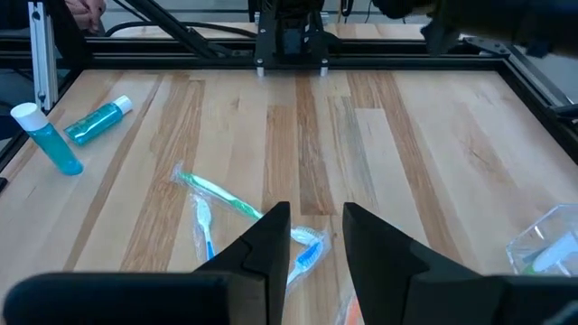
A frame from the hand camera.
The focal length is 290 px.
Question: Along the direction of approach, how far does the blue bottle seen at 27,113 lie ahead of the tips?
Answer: 19.4 cm

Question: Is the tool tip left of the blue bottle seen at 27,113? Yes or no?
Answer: no

